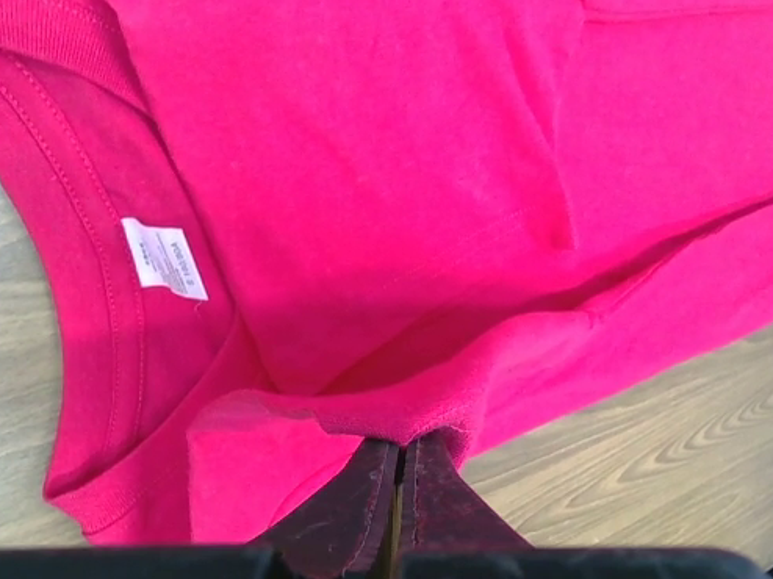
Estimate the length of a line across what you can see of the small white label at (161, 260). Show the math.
Real span: about 2.0 cm
Edge pixels: (137, 268), (190, 251)
Span in pixels = sqrt((190 - 137)^2 + (268 - 251)^2) = 56 px
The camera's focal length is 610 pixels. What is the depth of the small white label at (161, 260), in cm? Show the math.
Depth = focal length * real span / span in pixels = 610 * 2.0 / 56 = 21.8 cm
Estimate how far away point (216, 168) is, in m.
0.218
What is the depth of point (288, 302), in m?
0.248
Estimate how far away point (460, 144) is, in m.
0.267
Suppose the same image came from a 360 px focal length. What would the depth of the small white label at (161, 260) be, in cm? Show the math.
Depth = focal length * real span / span in pixels = 360 * 2.0 / 56 = 12.9 cm
